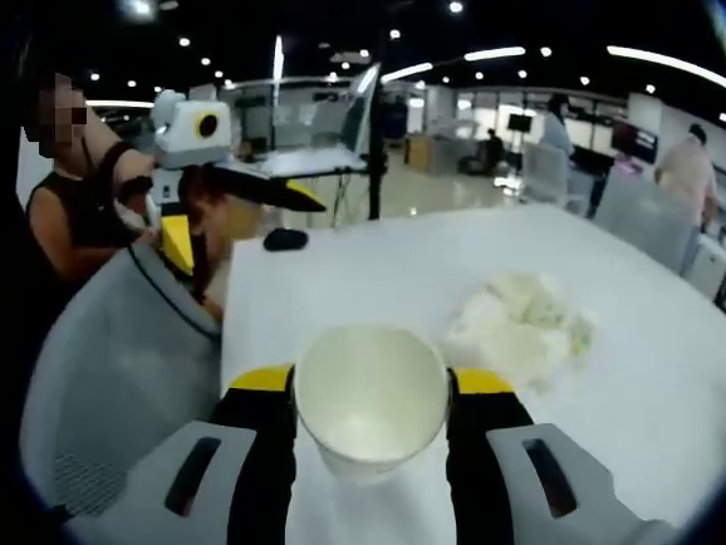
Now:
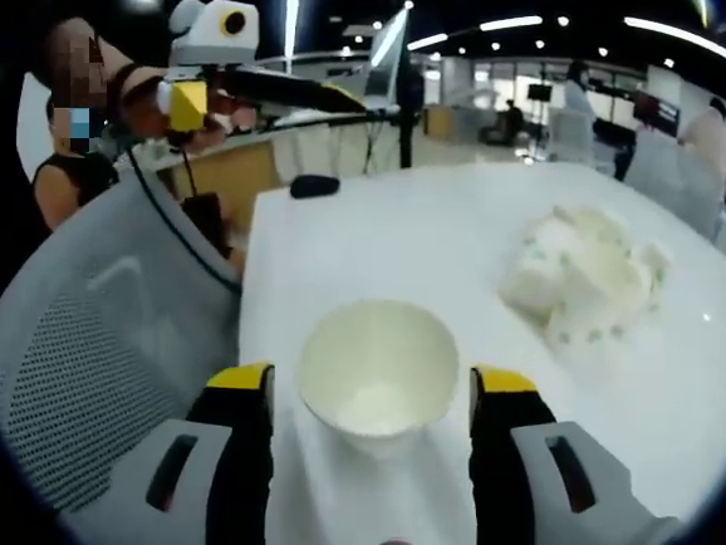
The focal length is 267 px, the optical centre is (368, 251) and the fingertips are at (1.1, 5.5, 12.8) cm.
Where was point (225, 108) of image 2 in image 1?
[206, 196]
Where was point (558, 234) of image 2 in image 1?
[483, 310]
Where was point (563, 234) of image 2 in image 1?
[488, 309]
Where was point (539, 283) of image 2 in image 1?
[458, 354]
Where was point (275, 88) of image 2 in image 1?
[249, 184]
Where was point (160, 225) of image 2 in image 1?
[147, 288]
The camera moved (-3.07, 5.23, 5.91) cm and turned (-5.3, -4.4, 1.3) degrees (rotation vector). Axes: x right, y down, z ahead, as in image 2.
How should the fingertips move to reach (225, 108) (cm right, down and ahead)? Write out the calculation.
Match in image 1: (206, 196)
Lens distortion: too large to triangulate
Depth ≈ 19.1 cm
Right of the camera ≈ -13.0 cm
Down from the camera ≈ -13.0 cm
Offset = (right, down, depth) − fingertips = (-13.0, -13.0, 19.1) − (1.1, 5.5, 12.8) = (-14.1, -18.5, 6.3) cm
Between the fingers? no
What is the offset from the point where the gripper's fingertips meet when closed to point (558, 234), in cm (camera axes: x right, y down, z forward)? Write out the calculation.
Match in image 1: (483, 310)
Lens distortion: too large to triangulate
Depth ≈ 21.6 cm
Right of the camera ≈ 18.8 cm
Down from the camera ≈ -1.7 cm
Offset = (right, down, depth) − fingertips = (18.8, -1.7, 21.6) − (1.1, 5.5, 12.8) = (17.7, -7.2, 8.8) cm
Between the fingers? no
